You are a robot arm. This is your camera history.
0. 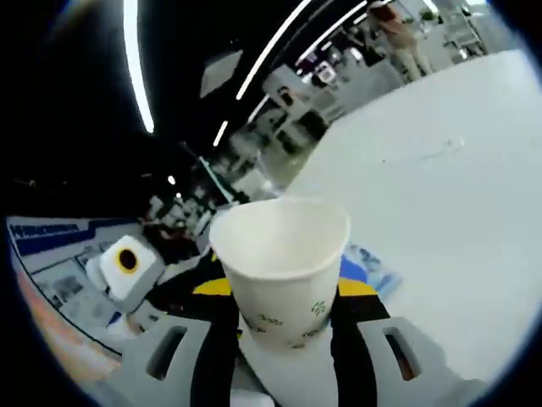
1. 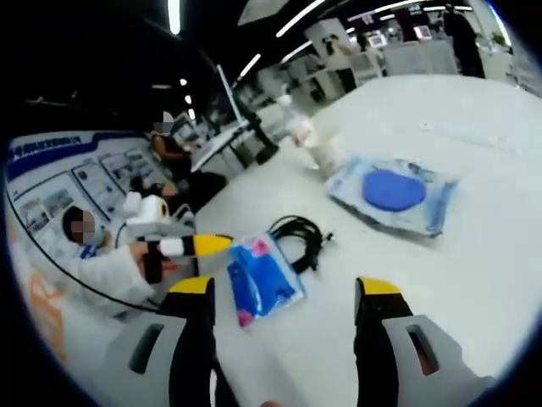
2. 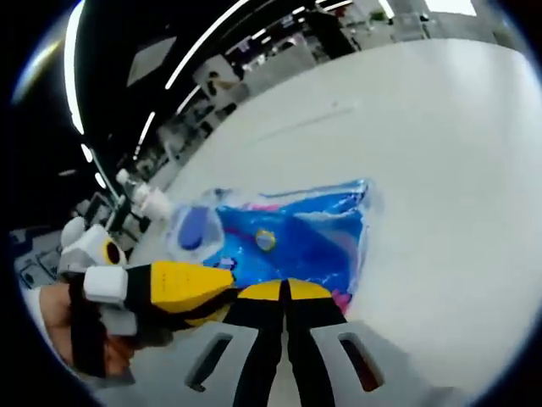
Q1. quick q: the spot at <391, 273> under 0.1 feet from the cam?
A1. no

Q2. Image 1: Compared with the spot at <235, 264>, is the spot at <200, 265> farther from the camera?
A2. yes

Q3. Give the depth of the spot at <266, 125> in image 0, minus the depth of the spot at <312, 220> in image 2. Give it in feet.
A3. 13.7 feet

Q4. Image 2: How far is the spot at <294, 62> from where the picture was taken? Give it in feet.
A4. 2.5 feet

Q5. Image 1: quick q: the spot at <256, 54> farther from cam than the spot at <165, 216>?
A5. yes

